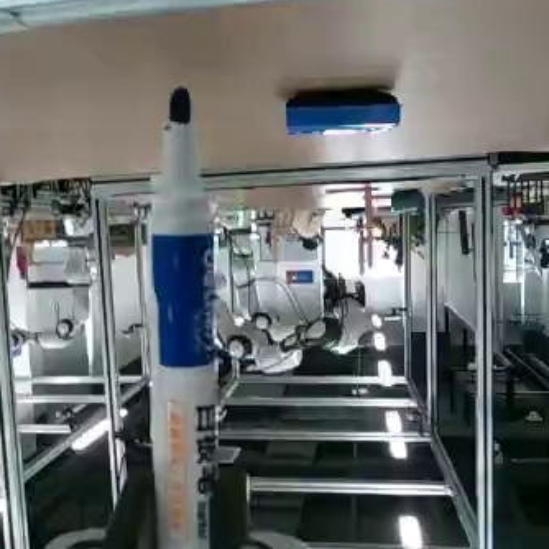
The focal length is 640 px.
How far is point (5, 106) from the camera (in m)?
0.582
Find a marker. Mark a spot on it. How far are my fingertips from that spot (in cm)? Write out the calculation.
Where the fingertips would meet: at (189, 502), depth ~ 15.6 cm
Marker: at (181, 219), depth ~ 12.8 cm
Ahead = object depth - fingertip depth = 12.8 - 15.6 = -2.8 cm
Right of the fingertips ~ 0.0 cm
Down from the fingertips ~ -6.6 cm
Total distance = sqrt(ahead**2 + right**2 + down**2) = sqrt((-2.8)**2 + 0.0**2 + (-6.6)**2) = 7.2 cm
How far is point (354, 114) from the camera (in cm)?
59.7
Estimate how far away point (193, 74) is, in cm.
49.3
